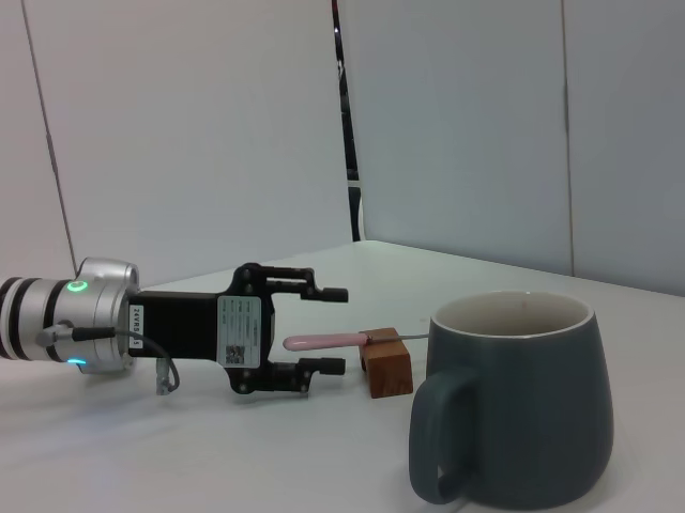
Check whether the distance from the camera to pixel 377,271 is below 600 millimetres.
no
How far apart are the cup @ 523,400 and pixel 323,126 in real space, point to point? Use millimetres. A rough figure will do.
742
Depth of the cup @ 523,400 from the viewer? Use millimetres. A rough figure will do.
289
Pixel 295,70 closer than pixel 602,283?
no
Along the viewing direction, how far away is pixel 2,266? Use millimetres. A rough figure will do.
779
